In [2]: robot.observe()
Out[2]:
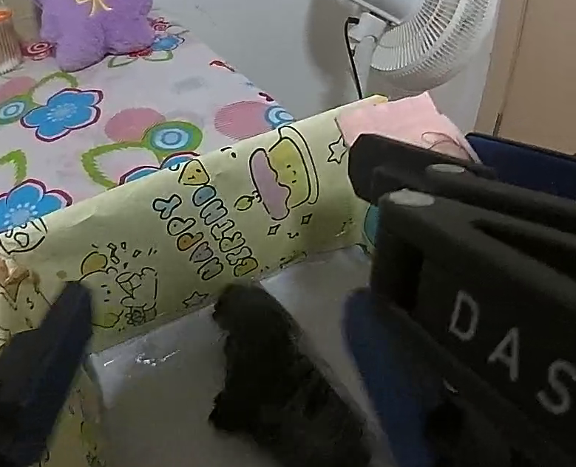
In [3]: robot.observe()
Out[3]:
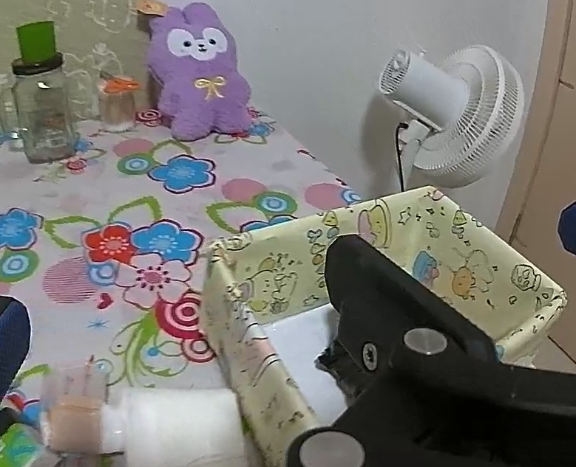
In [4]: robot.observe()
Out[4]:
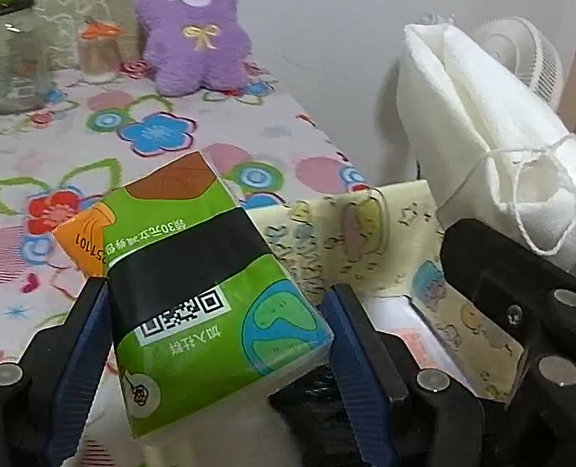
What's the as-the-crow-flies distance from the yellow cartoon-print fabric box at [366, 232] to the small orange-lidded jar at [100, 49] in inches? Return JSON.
{"estimate_in": 17.3}
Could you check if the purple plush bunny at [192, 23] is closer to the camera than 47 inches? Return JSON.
{"estimate": true}
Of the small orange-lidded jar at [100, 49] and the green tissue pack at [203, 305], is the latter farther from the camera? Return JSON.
{"estimate": false}
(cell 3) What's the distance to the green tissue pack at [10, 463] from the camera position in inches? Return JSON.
{"estimate_in": 7.8}
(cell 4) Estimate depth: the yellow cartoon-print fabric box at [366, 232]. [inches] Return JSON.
{"estimate_in": 9.9}
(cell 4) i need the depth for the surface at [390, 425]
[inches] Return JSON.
{"estimate_in": 2.9}
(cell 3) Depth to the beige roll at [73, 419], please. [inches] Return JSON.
{"estimate_in": 9.1}
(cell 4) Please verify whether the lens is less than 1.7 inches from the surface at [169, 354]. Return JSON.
{"estimate": false}
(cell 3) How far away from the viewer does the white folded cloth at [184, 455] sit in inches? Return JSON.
{"estimate_in": 8.9}
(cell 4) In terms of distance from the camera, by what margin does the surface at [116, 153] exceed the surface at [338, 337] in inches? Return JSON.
{"estimate_in": 12.3}
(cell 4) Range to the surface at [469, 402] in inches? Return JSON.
{"estimate_in": 3.0}
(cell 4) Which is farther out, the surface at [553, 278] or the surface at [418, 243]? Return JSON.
{"estimate": "surface at [418, 243]"}
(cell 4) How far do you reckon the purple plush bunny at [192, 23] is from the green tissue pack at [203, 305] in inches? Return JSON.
{"estimate_in": 18.9}
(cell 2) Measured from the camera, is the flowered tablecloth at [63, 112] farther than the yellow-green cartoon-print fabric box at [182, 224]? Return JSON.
{"estimate": true}
